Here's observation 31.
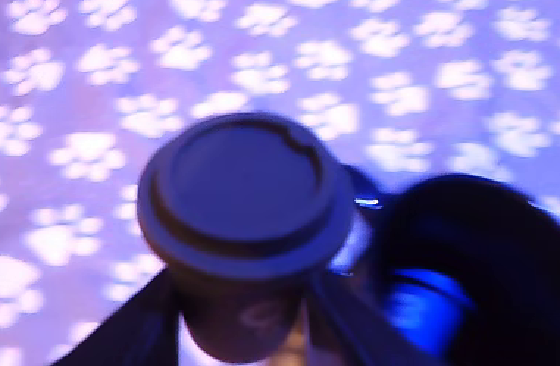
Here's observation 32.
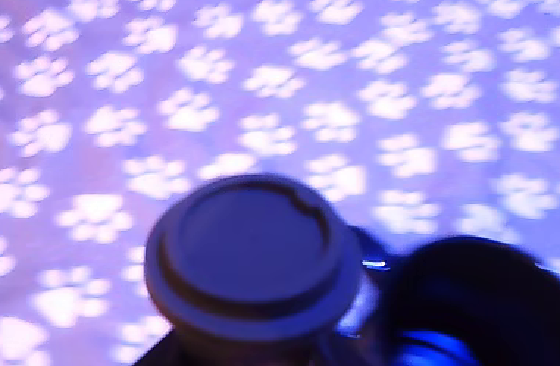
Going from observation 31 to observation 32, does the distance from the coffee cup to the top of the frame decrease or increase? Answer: increase
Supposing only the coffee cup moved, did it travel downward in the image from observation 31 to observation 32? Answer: yes
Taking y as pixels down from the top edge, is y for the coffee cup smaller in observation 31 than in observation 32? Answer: yes
